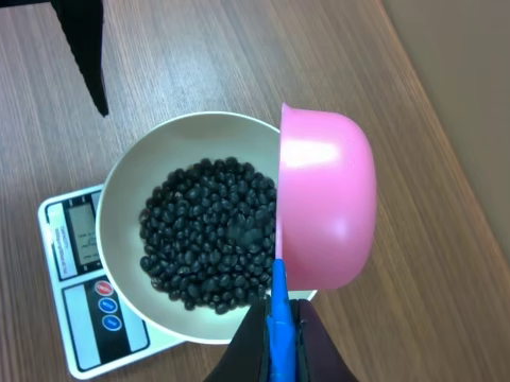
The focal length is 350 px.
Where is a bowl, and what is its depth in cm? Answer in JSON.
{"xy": [215, 134], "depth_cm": 28.8}
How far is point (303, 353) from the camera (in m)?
0.064
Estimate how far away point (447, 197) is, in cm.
42.8
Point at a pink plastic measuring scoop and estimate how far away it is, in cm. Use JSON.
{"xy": [325, 176], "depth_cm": 12.3}
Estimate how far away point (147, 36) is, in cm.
38.7
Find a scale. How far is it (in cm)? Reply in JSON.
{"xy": [111, 339], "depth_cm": 27.4}
